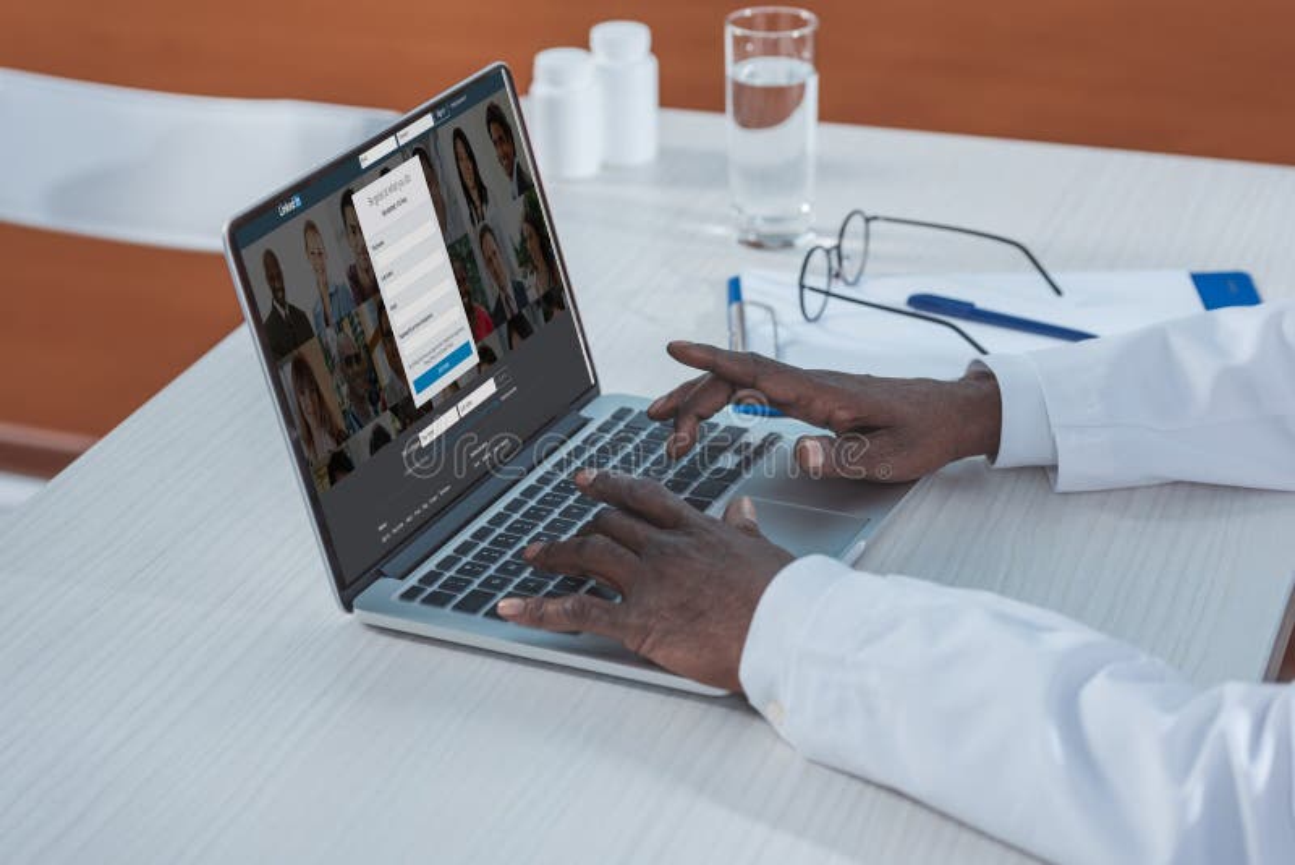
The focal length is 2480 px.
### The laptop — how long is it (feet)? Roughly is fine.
1ft

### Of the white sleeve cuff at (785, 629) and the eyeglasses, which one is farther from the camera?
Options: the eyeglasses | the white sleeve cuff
the eyeglasses

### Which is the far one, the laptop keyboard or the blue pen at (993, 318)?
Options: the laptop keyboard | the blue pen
the blue pen

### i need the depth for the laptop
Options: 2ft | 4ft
4ft

